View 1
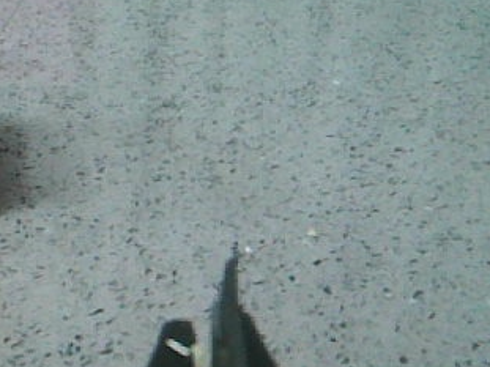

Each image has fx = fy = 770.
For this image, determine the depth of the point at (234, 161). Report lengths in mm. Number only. 262
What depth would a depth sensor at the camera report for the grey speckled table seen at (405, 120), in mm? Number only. 285
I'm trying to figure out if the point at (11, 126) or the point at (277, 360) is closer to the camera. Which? point at (277, 360)
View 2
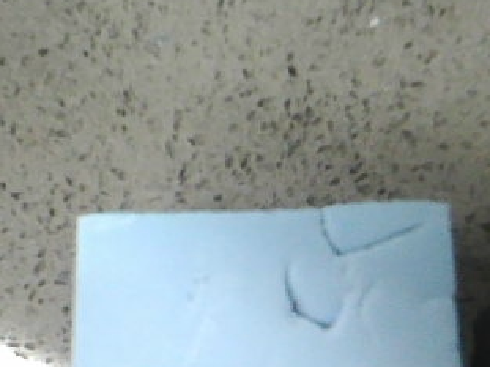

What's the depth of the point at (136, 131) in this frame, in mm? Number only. 194
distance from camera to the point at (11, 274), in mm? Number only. 189
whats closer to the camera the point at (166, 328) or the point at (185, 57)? point at (166, 328)
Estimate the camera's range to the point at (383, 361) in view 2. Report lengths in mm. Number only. 115
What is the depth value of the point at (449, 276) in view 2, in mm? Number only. 116
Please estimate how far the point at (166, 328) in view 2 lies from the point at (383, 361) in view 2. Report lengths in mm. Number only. 32
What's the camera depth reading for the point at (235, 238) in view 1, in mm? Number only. 229
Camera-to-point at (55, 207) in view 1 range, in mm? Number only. 241
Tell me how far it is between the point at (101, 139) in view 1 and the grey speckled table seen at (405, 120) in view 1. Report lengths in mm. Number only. 110
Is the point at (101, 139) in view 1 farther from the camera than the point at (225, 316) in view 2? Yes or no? Yes.
